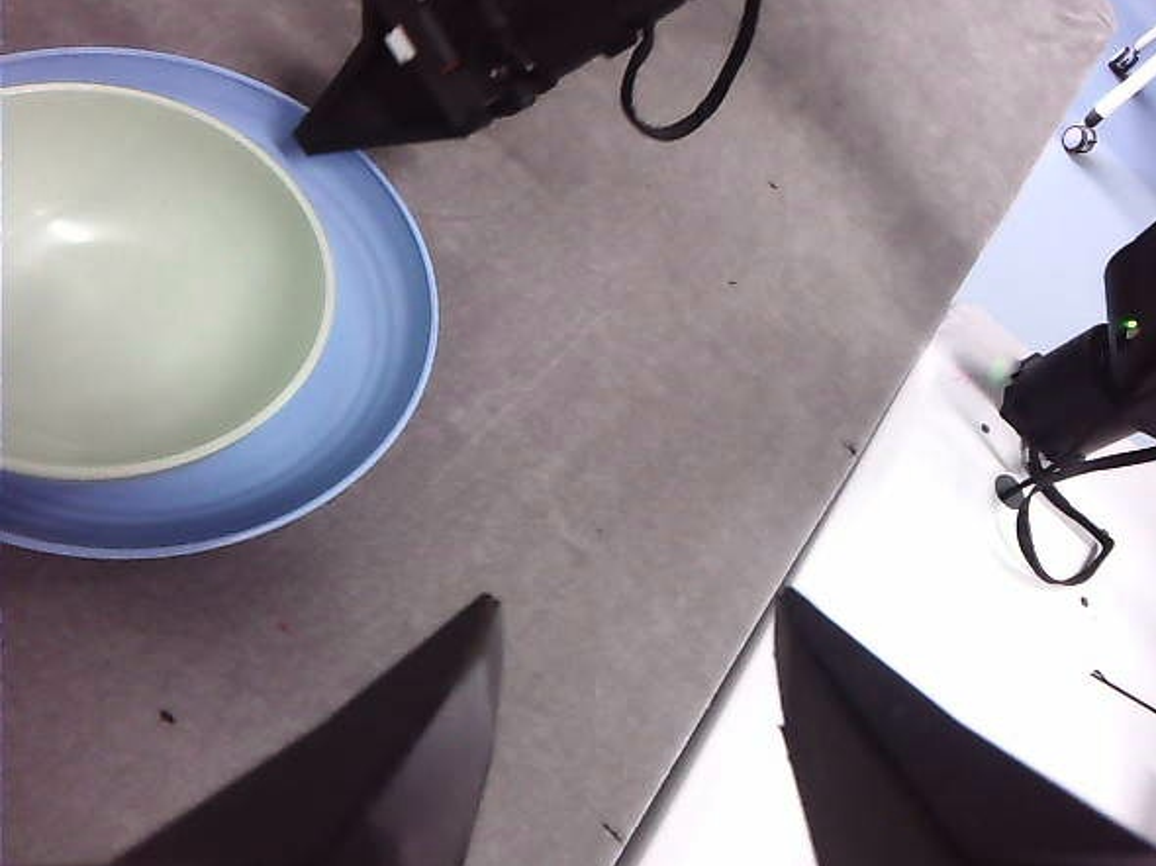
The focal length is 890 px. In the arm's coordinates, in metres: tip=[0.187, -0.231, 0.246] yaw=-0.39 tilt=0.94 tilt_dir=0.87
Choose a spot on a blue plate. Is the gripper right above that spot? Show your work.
Blue plate: pixel (355, 404)
Spot straight below the gripper: (397, 799)
Error right in the image ≈ -0.036 m
Error up in the image ≈ 0.128 m
Image right, in the arm's axes = (cos(yaw), sin(yaw)) = (cos(-0.39), sin(-0.39)) = (0.925, -0.380)
Image up, in the arm's axes = (-sin(yaw), cos(yaw)) = (0.380, 0.925)
Move = error right * image right + error up * image up = -0.036 * (0.925, -0.380) + 0.128 * (0.380, 0.925) = (0.015, 0.132) m
Target = tip + move = (0.187, -0.231) + (0.015, 0.132) = (0.202, -0.099) m
Length of the move = sqrt(0.015^2 + 0.132^2) = 0.133 m
Lined up (within 0.02 m)? 0.133 >= 0.02, so no
